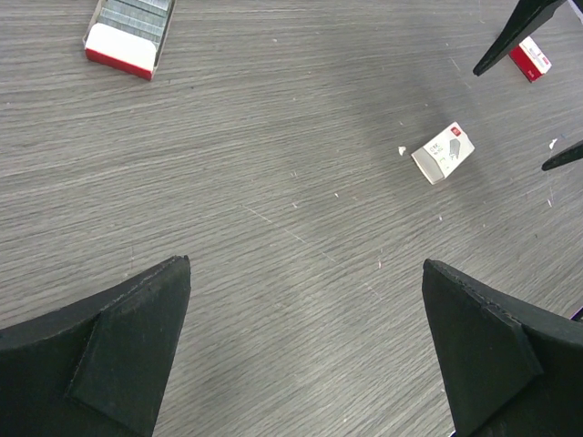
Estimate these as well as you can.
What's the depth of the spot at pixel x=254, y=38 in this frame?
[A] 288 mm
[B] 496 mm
A
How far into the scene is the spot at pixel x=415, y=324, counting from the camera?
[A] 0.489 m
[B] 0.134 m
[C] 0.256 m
C
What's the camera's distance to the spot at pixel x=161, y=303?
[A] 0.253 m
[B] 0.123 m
B
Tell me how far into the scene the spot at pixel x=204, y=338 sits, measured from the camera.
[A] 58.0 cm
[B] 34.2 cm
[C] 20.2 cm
C
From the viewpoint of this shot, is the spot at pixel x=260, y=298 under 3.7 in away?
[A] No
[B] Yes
A
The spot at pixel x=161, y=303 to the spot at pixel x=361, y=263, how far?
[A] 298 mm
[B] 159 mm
B
